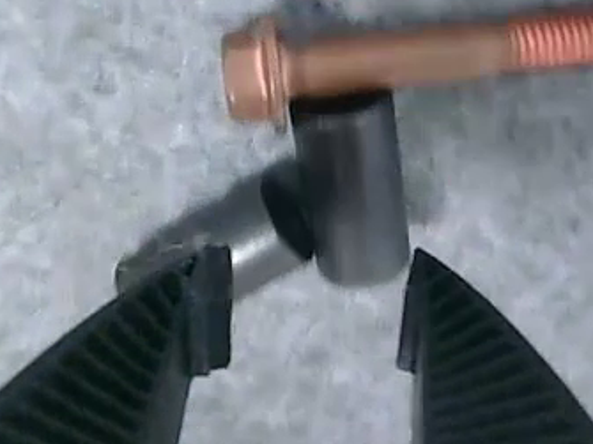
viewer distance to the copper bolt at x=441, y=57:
12.9 cm.
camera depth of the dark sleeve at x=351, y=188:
13.6 cm.
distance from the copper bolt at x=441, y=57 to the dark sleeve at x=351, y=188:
2.7 cm.
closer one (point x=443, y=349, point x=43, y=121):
Point x=443, y=349.
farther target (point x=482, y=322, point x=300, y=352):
Point x=300, y=352.
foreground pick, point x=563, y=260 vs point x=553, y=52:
Point x=553, y=52.
